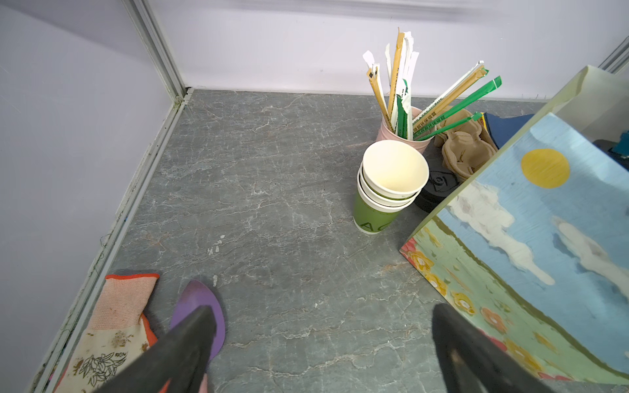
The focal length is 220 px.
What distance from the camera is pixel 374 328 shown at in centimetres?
32.2

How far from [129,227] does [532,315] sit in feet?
1.913

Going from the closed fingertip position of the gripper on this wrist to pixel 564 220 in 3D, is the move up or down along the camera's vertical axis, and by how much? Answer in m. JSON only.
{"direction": "up", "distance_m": 0.030}

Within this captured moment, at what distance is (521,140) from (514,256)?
0.370ft

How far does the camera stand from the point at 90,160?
1.291 ft

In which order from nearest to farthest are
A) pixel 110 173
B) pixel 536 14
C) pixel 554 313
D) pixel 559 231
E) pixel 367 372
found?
pixel 559 231 → pixel 554 313 → pixel 367 372 → pixel 110 173 → pixel 536 14

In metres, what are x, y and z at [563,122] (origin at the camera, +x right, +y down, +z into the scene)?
(0.175, -0.048, 0.157)

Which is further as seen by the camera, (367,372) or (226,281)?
(226,281)

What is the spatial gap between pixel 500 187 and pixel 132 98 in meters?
0.670

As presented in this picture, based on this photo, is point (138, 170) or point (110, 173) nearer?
point (110, 173)

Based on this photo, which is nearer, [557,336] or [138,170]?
[557,336]

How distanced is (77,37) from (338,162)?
0.497 m

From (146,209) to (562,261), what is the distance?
22.45 inches

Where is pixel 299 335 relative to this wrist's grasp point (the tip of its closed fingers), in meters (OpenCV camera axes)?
(-0.026, 0.136, 0.219)

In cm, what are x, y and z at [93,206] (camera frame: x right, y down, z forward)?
(-40.7, 2.1, 39.9)

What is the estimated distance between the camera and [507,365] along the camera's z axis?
0.062 meters

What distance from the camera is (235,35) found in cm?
53.7

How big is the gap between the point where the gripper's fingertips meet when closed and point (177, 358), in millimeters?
50

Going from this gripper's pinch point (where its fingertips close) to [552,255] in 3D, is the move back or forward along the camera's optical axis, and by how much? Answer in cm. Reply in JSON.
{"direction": "forward", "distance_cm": 10.3}

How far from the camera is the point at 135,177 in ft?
1.609

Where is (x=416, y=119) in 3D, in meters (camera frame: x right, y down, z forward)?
(0.181, -0.128, 0.407)

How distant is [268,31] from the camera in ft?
1.756

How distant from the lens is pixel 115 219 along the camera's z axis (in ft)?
1.445

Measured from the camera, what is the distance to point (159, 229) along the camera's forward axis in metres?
0.386

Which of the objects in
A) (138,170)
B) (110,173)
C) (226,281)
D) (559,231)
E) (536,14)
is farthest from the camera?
(536,14)

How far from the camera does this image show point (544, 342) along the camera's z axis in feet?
0.798

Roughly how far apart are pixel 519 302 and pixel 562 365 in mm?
79
